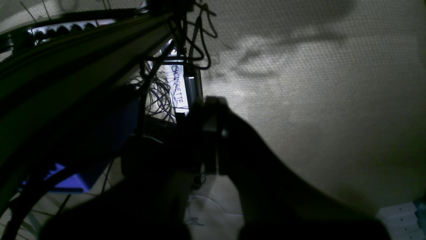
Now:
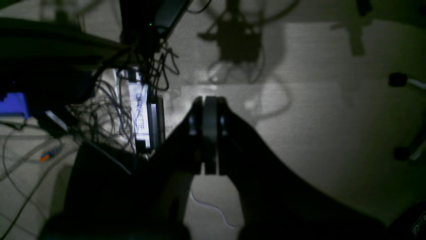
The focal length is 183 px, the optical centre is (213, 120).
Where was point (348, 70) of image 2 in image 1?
out of view
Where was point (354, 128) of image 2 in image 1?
out of view
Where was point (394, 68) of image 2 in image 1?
out of view
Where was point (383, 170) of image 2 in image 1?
out of view
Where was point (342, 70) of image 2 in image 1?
out of view
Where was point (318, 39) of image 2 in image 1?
out of view
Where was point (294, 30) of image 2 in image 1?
out of view
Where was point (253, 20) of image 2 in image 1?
out of view
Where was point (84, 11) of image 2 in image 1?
out of view
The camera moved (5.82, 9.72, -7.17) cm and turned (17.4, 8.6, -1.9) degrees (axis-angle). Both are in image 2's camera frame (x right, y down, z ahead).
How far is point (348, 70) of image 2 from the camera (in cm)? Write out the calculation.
Match in image 1: out of view, so can't triangulate
Depth by eye ≈ 40.7 cm
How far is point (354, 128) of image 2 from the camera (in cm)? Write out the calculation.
Match in image 1: out of view, so can't triangulate
Depth by eye ≈ 45.1 cm
